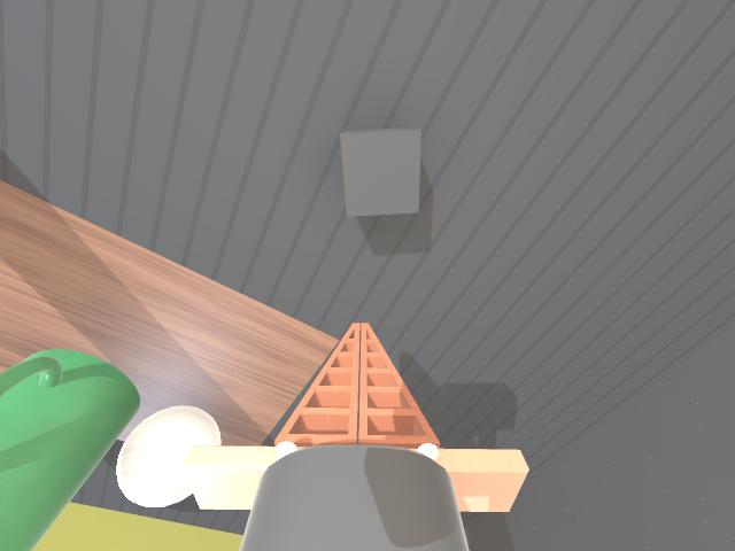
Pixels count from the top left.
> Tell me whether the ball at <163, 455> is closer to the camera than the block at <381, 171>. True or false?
false
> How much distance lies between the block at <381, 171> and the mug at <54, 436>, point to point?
I get 25.3 centimetres.
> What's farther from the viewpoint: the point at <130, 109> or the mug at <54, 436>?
Farther: the mug at <54, 436>
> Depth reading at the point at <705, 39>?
Around 14.5 centimetres.
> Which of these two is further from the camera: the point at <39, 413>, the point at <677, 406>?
The farther one is the point at <677, 406>.
